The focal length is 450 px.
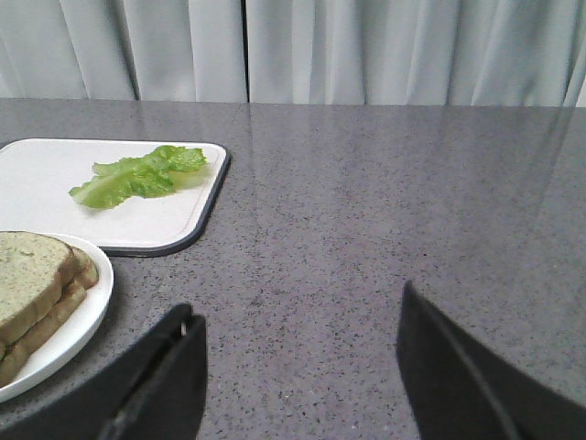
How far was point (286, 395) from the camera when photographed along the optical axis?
30.1cm

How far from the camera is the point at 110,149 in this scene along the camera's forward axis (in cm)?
61.0

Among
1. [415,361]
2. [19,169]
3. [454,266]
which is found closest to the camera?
[415,361]

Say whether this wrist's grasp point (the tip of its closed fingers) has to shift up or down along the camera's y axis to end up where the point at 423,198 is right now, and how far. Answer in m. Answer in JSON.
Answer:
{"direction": "up", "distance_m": 0.044}

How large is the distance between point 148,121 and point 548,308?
23.40 inches

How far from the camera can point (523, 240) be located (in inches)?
17.58

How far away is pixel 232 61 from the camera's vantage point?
751 millimetres

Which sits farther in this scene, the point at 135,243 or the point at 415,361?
the point at 135,243

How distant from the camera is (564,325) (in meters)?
0.35

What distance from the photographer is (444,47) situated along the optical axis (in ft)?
2.35

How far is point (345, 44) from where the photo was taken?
28.34 inches

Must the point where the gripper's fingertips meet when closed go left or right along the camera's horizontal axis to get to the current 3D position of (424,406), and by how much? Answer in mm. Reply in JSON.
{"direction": "right", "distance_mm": 26}

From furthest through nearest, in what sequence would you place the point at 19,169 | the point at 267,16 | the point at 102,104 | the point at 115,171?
1. the point at 102,104
2. the point at 267,16
3. the point at 19,169
4. the point at 115,171

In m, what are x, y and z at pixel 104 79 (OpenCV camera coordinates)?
(-0.317, -0.222, 0.776)

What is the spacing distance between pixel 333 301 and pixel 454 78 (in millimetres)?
530

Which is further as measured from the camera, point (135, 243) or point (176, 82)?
point (176, 82)

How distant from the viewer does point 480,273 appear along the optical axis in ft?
1.33

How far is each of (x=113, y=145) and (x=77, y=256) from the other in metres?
0.28

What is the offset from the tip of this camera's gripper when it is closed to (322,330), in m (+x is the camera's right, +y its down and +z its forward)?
(0.022, 0.061, 0.231)

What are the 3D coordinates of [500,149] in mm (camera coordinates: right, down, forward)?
(289, -82, 625)

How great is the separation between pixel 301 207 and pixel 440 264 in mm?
159

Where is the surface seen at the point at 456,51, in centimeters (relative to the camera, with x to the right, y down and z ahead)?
(26.5, -25.1, 72.5)

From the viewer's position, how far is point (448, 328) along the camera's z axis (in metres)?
0.09

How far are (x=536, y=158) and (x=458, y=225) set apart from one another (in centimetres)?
21.8

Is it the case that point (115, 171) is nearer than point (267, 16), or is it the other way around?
point (115, 171)

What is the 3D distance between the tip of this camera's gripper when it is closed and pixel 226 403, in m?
0.21

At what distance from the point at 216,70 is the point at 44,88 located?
1.005 ft
